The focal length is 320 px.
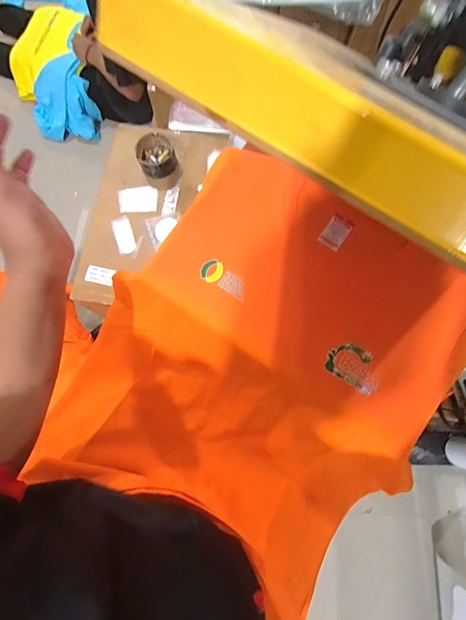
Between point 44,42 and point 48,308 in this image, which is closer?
point 48,308

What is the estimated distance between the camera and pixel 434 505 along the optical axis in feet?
3.465

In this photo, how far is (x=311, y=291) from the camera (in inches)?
15.70

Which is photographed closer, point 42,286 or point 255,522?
point 42,286

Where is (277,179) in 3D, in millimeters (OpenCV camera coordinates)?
(61, -180, 438)

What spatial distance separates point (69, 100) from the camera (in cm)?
126.2

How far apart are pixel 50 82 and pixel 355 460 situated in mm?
1642

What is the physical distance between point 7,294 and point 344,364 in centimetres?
35.6

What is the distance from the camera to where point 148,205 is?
2.282 ft

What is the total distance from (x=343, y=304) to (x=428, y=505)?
105.9cm

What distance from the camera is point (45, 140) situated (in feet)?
4.337

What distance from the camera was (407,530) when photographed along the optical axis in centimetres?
103.8

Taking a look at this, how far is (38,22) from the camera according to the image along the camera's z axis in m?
1.300

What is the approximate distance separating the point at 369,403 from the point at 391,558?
39.12 inches

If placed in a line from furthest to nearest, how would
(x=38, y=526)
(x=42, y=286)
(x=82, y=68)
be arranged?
1. (x=82, y=68)
2. (x=38, y=526)
3. (x=42, y=286)

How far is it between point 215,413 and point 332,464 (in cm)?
17.4

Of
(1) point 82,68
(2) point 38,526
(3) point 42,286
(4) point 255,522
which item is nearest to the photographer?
(3) point 42,286

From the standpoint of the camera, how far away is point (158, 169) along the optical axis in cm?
70.2

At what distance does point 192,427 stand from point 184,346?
134mm

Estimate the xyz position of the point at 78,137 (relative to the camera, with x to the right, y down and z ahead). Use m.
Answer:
(-0.642, -0.723, 1.325)

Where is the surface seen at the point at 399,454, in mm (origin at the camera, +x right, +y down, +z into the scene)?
(189, 165, 366)

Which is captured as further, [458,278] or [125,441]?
[125,441]

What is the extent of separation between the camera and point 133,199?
699 mm
